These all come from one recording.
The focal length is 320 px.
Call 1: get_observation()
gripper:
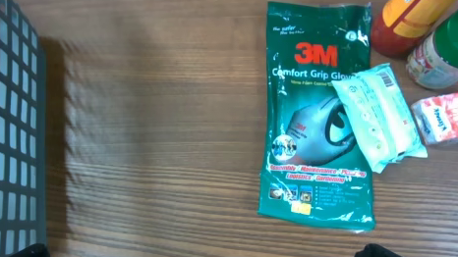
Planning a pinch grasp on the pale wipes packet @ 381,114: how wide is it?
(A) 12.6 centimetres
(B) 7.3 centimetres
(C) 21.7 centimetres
B
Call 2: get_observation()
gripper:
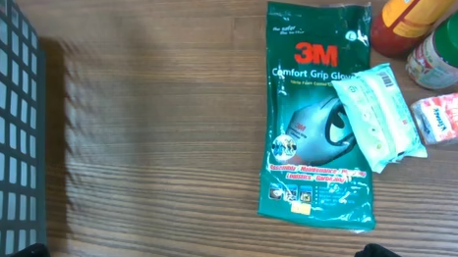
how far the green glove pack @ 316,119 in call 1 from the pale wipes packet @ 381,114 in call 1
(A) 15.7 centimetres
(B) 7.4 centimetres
B
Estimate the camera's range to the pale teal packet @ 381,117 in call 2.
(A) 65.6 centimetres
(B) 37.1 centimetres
B
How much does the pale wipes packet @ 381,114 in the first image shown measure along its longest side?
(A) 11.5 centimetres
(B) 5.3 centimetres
A
